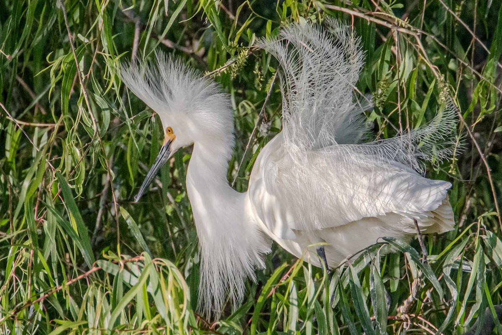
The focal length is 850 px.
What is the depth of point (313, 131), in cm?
105.9
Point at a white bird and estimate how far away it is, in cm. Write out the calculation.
Location: (294, 162)
Opposite edges: (163, 142), (449, 184)
Size in the image = √((449 − 163)² + (184 − 142)²) = 289 px
Real size ≈ 36.4 cm
Distance from the camera = focal length × real size ÷ size in the image = 850 × 36.4 ÷ 289 = 107.1 cm
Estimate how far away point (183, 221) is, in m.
1.222
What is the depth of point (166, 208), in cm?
121.7
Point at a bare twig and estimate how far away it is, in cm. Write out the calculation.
Location: (256, 126)
Opposite edges: (231, 186), (276, 71)
Size in the image = √((276 − 231)² + (186 − 71)²) = 123 px
Real size ≈ 15.7 cm
Distance from the camera = focal length × real size ÷ size in the image = 850 × 15.7 ÷ 123 = 108.5 cm
